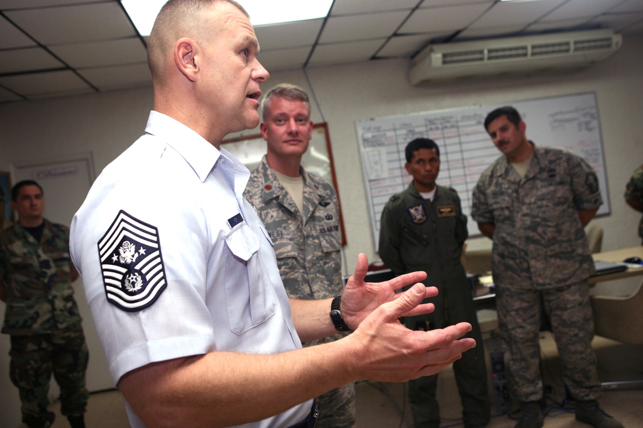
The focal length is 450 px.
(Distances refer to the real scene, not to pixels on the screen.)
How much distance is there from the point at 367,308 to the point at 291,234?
96 cm

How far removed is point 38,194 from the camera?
3016 mm

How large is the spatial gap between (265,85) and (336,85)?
0.68 metres

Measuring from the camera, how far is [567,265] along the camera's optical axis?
2494 mm

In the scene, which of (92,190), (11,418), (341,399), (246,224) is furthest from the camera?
(11,418)

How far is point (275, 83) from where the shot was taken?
13.8 feet

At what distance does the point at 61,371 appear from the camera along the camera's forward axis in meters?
2.94

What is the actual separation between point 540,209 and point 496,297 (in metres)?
0.61

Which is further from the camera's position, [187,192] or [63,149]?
[63,149]

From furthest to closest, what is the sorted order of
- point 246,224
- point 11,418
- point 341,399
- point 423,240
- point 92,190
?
point 11,418 → point 423,240 → point 341,399 → point 246,224 → point 92,190

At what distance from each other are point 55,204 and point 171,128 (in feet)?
12.4

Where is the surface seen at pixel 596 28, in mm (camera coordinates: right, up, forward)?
(2617, 1769, 4320)

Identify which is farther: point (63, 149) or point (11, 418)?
point (63, 149)

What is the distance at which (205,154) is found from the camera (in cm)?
84

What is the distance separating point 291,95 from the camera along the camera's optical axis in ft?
6.90

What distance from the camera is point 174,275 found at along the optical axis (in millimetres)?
617

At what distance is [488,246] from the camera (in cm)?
443

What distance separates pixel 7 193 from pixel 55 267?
4.26 feet

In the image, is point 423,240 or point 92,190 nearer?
point 92,190

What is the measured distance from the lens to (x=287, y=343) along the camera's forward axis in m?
0.86

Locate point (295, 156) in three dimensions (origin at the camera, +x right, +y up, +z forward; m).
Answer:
(-0.12, 0.27, 2.07)

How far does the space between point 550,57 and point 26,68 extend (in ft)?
14.4

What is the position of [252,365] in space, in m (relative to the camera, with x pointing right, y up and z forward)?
(-0.10, -0.22, 0.65)
